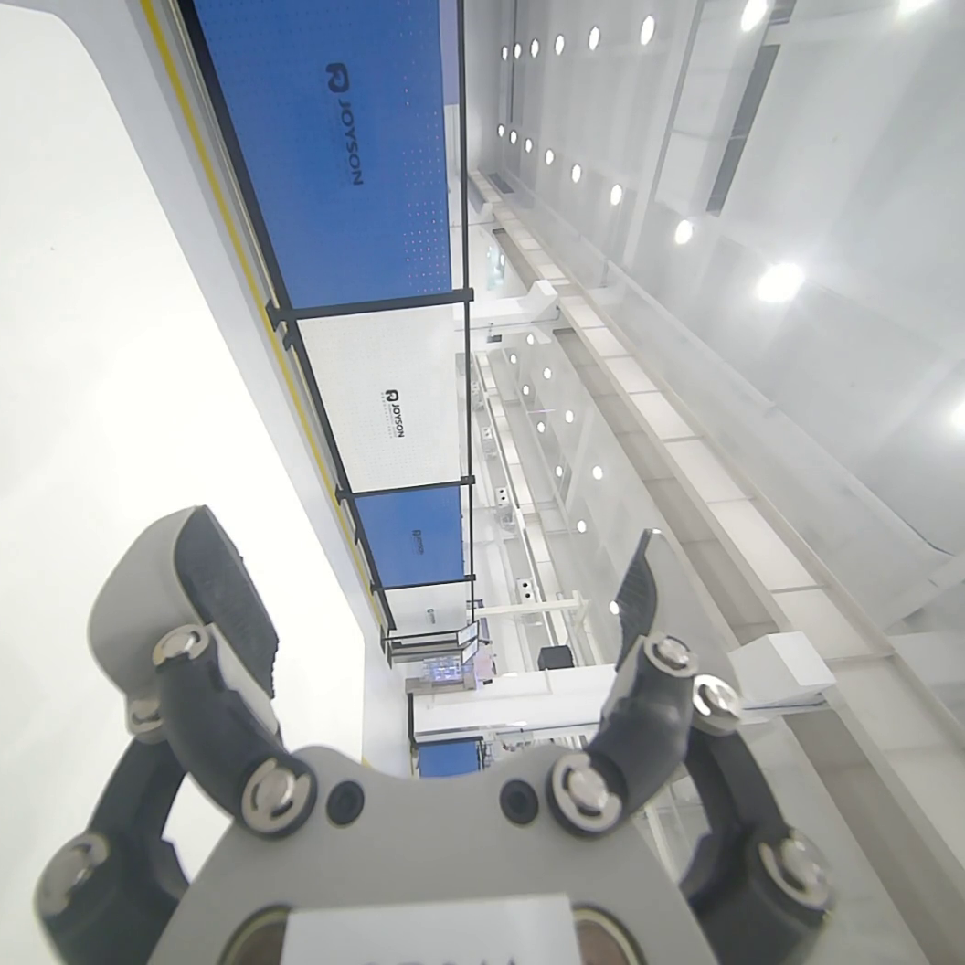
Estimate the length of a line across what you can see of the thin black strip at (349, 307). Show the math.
Physical span ≈ 99.1 cm
Opposite edges: (278, 316), (473, 294)
Span in pixels = √((473 − 278)² + (316 − 294)²) = 196 px
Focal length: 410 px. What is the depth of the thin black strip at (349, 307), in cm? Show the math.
Depth = focal length × physical span ÷ span in pixels = 410 × 99.1 ÷ 196 = 207.3 cm
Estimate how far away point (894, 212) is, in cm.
223.4
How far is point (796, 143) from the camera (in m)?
2.747
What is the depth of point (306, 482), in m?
2.303
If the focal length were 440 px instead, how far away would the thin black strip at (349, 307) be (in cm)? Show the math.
Depth = focal length × physical span ÷ span in pixels = 440 × 99.1 ÷ 196 = 222.5 cm
